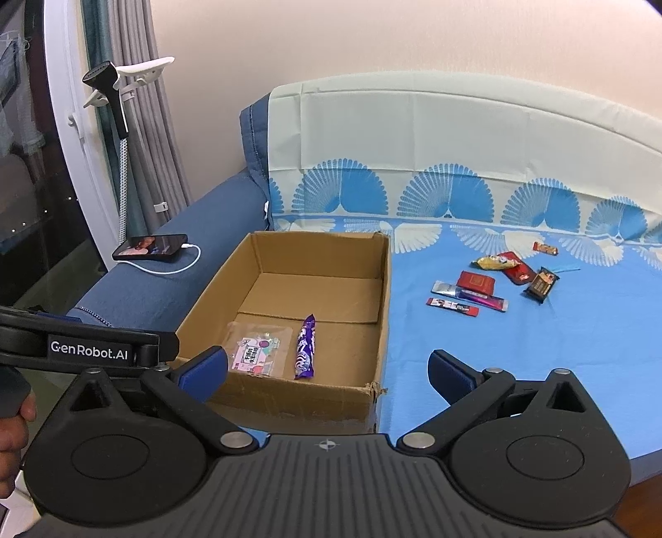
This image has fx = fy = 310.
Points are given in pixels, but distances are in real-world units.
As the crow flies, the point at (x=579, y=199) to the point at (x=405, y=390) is 30.1 inches.
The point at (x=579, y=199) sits 26.1 inches from the camera.
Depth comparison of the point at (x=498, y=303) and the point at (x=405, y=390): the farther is the point at (x=498, y=303).
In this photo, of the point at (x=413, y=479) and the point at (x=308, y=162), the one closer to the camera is the point at (x=413, y=479).
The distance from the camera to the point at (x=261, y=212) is 32.8 inches.
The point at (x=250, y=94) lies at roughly 36.2 inches from the camera.
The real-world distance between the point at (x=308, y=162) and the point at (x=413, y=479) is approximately 33.8 inches.
